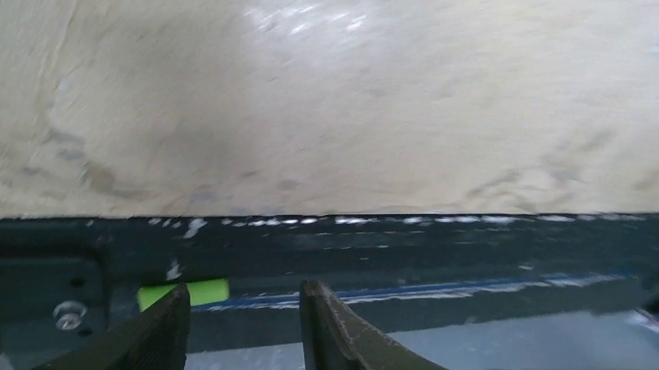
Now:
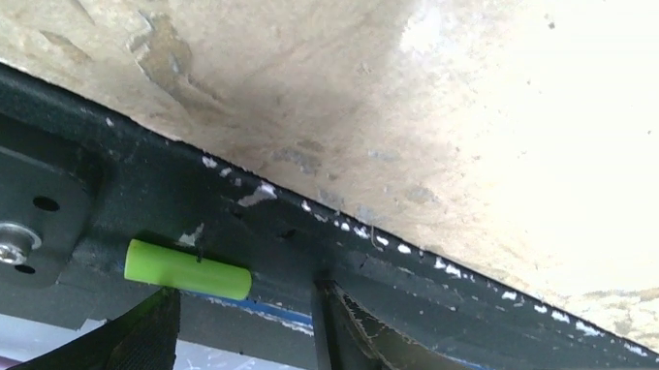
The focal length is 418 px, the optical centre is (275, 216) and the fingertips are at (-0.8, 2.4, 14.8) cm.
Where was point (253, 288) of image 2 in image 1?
[232, 289]
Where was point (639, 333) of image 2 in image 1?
[545, 205]
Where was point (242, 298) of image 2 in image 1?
[227, 299]
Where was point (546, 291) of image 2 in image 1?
[436, 205]
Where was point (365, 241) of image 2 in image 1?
[279, 227]
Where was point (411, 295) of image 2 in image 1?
[346, 249]
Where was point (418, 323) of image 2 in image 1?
[372, 267]
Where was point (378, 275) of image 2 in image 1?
[308, 245]
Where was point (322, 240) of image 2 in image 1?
[252, 238]
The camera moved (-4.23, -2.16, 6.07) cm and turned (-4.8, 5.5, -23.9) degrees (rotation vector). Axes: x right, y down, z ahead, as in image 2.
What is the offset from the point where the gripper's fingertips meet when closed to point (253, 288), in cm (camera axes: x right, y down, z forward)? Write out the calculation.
In image 1: (232, 289)
Lens distortion: small
Corrected for the turn = (232, 289) rotated by (4.8, -5.5, 23.9) degrees = (174, 223)
Parallax in x = 174 - 253 = -79 px
Pixels from centre = 174 - 275 = -101 px
Depth = (focal length * move right - pixels from centre * move ahead) / parallax = (418 * (-4.23) - (-101) * 6.07) / (-79) = (-1768.14 - (-613.07)) / (-79) = -1155.07 / (-79) = 14.6 cm
Right of the camera = (x - centre x) * depth / focal length = (253 - 275) * 14.6 / 418 = -0.8 cm
Down from the camera = (y - centre y) * depth / focal length = (288 - 216) * 14.6 / 418 = 2.5 cm
Offset = (right, down, depth) - fingertips = (-0.8, 2.5, 14.6) - (-0.8, 2.4, 14.8) = (0.0, 0.1, -0.2) cm
Would the fingertips close on that exact spot? yes
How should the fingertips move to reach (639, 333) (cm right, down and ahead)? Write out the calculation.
In image 1: (545, 205)
Lens distortion: small
Corrected for the turn = (545, 205) rotated by (4.8, -5.5, 23.9) degrees = (481, 269)
Parallax in x = 481 - 639 = -158 px
Pixels from centre = 481 - 275 = 206 px
Depth = (focal length * move right - pixels from centre * move ahead) / parallax = (418 * (-4.23) - 206 * 6.07) / (-158) = (-1768.14 - 1250.42) / (-158) = -3018.56 / (-158) = 19.1 cm
Right of the camera ≈ 16.9 cm
Down from the camera ≈ 5.4 cm
Offset = (right, down, depth) - fingertips = (16.9, 5.4, 19.1) - (-0.8, 2.4, 14.8) = (17.7, 3.0, 4.3) cm
Would the fingertips close on that exact spot? no
